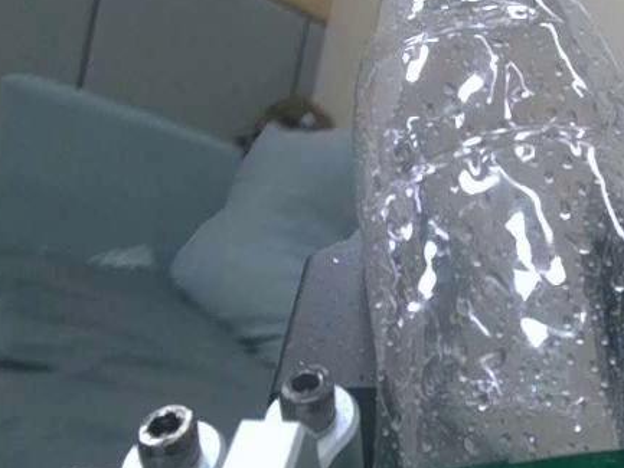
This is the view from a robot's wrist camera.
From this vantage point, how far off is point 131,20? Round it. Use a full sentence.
Point 131,20 has a depth from the camera of 1.8m.
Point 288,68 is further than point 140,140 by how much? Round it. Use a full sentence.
The extra depth of point 288,68 over point 140,140 is 0.3m.
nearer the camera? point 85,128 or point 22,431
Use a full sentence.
Of point 85,128 and point 22,431, nearest the camera position is point 22,431.
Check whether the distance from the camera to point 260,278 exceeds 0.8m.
yes
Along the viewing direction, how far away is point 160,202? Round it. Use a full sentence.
Relative to the camera, point 160,202 sits at a depth of 1.7m.
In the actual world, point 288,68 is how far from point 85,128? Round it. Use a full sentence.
Measured point to point, point 288,68 and point 85,128 are 0.6m apart.
